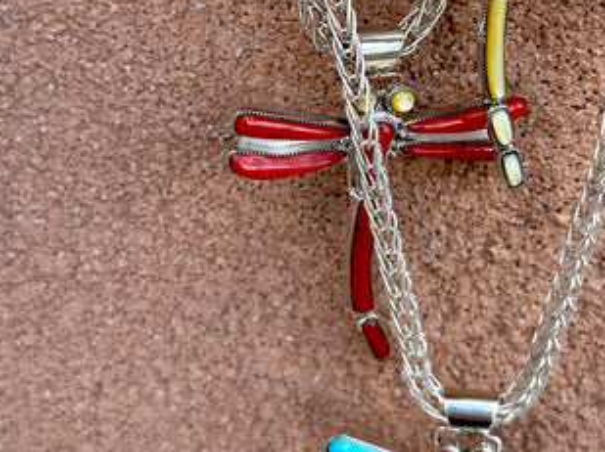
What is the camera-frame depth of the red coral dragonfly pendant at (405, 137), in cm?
12.3
